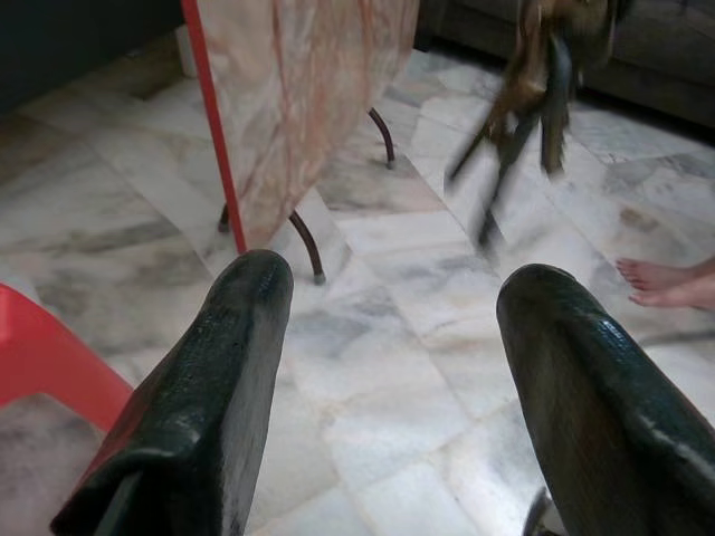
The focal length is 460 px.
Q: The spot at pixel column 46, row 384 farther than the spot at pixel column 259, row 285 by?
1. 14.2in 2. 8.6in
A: 1. 14.2in
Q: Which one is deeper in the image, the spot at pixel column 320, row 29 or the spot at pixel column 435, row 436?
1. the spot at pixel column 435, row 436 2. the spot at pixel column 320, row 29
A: 1. the spot at pixel column 435, row 436
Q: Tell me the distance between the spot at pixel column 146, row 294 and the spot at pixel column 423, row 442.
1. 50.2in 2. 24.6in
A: 2. 24.6in
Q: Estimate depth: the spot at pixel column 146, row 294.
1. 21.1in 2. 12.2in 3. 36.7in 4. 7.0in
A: 3. 36.7in
